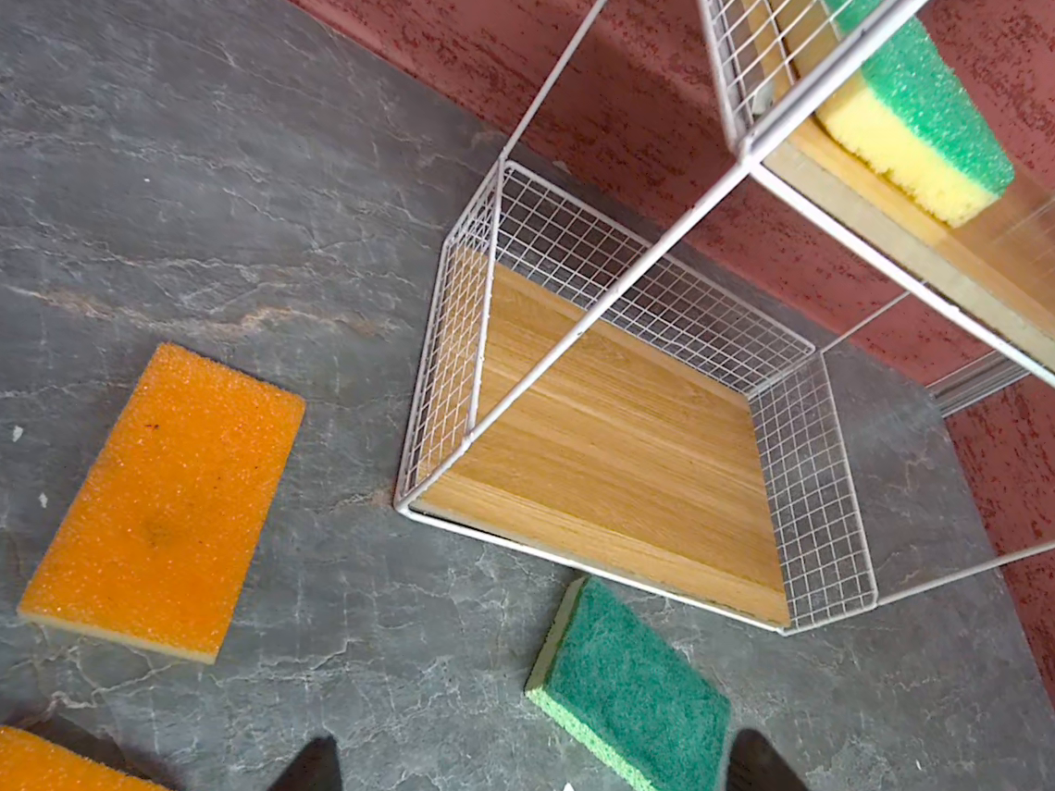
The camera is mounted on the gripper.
Prompt: What's the overall length of the orange sponge at x=142, y=568? Answer in a sentence.
Response: It's about 11.5 cm long.

Prompt: If I drew a straight line from the orange sponge at x=142, y=568 to the green sponge at x=611, y=680, how long would it be? Tell me briefly.
Response: Approximately 22.6 cm.

Prompt: What's the camera depth reading for the green sponge at x=611, y=680? Tell me briefly.
Response: Close to 33.2 cm.

